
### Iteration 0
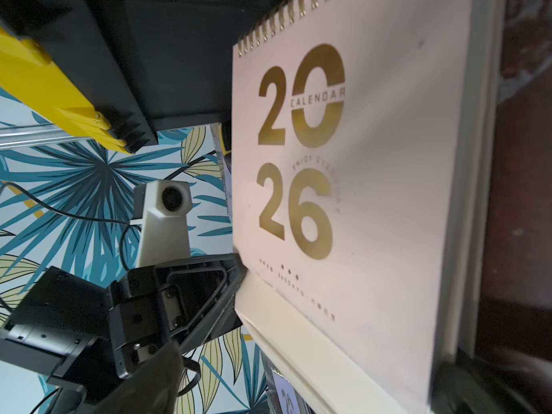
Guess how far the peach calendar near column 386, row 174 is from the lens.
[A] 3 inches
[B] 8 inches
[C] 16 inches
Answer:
[A]
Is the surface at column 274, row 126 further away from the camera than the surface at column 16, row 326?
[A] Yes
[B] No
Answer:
[B]
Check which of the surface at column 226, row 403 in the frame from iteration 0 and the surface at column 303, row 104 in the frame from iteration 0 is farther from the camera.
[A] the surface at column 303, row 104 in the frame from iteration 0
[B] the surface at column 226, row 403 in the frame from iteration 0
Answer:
[B]

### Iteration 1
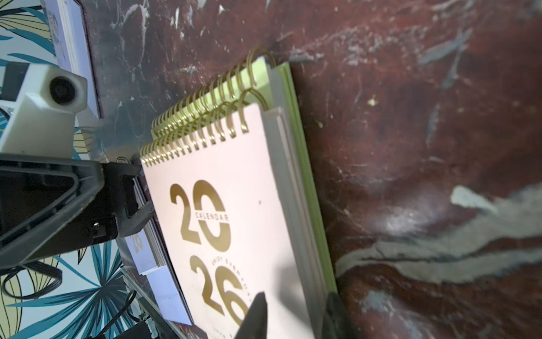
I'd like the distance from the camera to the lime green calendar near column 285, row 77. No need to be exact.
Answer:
4 inches.
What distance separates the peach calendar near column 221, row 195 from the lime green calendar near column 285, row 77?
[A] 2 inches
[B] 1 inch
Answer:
[A]

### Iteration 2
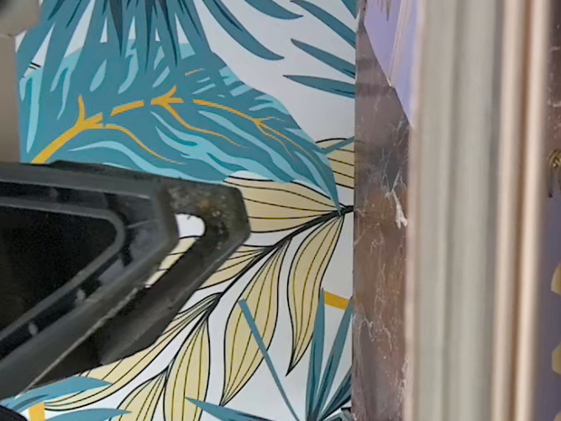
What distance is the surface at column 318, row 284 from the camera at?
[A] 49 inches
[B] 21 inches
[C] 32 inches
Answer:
[C]
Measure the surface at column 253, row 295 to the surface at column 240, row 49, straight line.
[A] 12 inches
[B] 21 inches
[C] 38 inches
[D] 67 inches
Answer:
[A]
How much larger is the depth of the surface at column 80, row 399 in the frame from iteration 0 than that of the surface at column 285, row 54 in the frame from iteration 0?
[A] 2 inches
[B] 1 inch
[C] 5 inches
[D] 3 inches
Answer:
[C]
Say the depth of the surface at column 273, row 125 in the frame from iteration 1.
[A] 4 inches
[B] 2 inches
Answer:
[A]

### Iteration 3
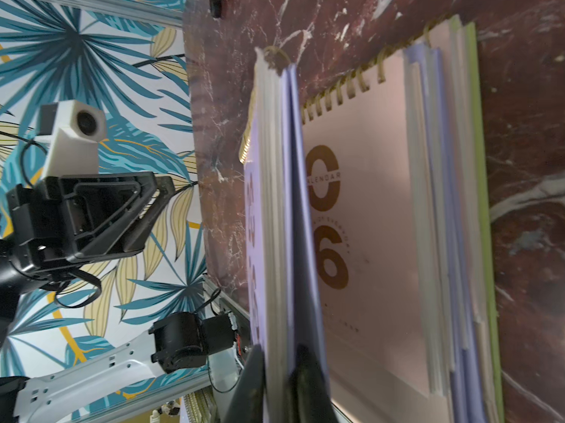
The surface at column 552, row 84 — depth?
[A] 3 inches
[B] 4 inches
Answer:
[B]
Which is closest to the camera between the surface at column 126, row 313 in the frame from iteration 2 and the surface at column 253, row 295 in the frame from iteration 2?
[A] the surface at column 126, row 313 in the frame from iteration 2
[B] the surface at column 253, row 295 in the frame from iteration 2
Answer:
[A]
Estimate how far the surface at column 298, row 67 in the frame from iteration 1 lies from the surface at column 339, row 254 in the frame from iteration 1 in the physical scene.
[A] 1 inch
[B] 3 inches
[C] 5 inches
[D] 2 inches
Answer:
[B]
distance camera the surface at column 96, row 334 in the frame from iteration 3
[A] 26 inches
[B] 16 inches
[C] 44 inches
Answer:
[A]
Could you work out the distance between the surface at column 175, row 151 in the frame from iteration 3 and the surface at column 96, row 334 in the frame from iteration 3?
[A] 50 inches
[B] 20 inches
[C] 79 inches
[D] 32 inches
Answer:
[B]
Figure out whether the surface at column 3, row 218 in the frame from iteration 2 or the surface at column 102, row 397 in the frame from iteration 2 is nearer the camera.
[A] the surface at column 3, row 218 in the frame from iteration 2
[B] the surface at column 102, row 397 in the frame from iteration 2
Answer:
[A]
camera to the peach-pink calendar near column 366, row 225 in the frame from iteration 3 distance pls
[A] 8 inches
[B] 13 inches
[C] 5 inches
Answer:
[C]
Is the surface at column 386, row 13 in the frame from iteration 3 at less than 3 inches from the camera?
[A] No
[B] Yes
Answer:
[A]
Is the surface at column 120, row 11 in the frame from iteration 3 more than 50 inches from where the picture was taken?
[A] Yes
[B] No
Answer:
[B]
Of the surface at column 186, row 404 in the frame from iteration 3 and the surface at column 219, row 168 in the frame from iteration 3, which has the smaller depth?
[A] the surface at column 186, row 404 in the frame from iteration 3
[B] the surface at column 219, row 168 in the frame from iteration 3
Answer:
[B]
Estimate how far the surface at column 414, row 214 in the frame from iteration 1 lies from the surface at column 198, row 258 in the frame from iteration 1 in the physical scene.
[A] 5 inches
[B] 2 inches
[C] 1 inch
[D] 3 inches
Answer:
[A]
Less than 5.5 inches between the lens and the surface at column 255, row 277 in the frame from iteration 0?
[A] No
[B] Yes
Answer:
[A]
